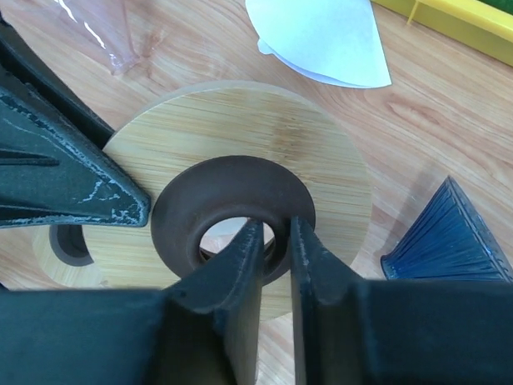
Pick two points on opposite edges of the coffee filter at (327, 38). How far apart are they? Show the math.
Actual span ≈ 10.3 cm
Edge pixels: (268, 54), (376, 26)
Span in pixels = √((376 - 268)² + (54 - 26)²) = 112 px
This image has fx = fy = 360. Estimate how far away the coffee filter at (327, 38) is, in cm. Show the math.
Distance = focal length · actual span / span in pixels = 360 · 10.3 / 112 = 33.1 cm
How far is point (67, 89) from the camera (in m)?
0.128
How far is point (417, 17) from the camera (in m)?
0.315
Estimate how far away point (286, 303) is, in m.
0.173
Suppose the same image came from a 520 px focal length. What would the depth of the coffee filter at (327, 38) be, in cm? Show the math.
Distance = focal length · actual span / span in pixels = 520 · 10.3 / 112 = 47.8 cm
